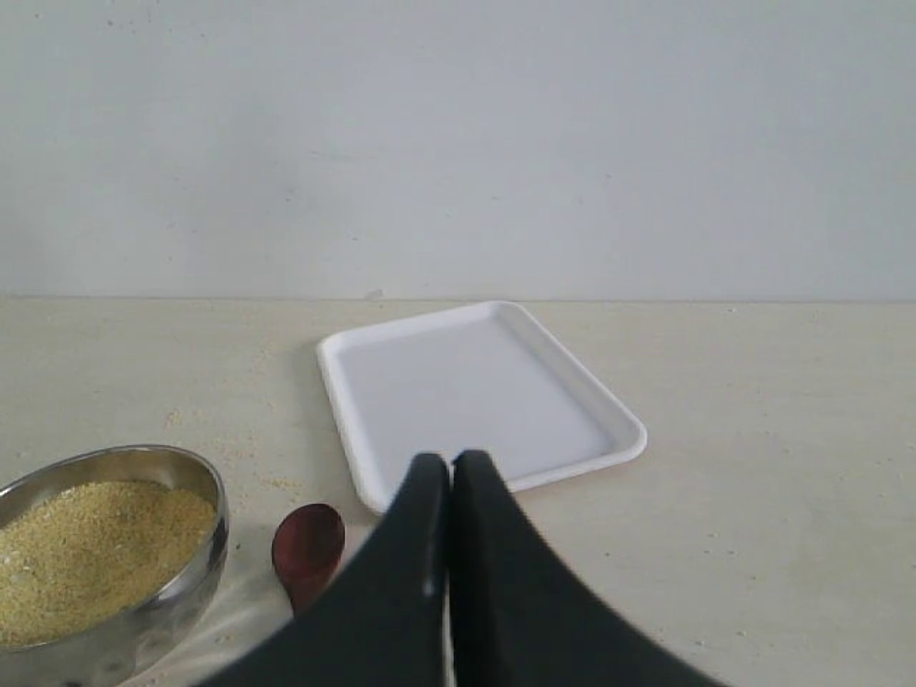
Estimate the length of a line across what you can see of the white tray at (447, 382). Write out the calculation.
Real span ≈ 19.6 cm
Edge pixels: (339, 430), (594, 376)
Span in pixels = √((594 - 339)² + (430 - 376)²) = 261 px
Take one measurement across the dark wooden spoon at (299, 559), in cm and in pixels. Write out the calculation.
Real span ≈ 3.7 cm
Edge pixels: (272, 559), (339, 559)
Span in pixels = 339 - 272 = 67 px
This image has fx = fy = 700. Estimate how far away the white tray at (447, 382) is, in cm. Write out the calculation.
Distance = focal length · real span / span in pixels = 700 · 19.6 / 261 = 52.6 cm
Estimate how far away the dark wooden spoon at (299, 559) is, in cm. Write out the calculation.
Distance = focal length · real span / span in pixels = 700 · 3.7 / 67 = 38.7 cm
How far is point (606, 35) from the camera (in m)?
0.57
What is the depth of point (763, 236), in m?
0.63
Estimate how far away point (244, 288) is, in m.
0.74
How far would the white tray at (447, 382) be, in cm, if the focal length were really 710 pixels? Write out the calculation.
Distance = focal length · real span / span in pixels = 710 · 19.6 / 261 = 53.3 cm
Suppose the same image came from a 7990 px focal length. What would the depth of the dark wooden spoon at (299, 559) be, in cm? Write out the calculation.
Distance = focal length · real span / span in pixels = 7990 · 3.7 / 67 = 441.2 cm
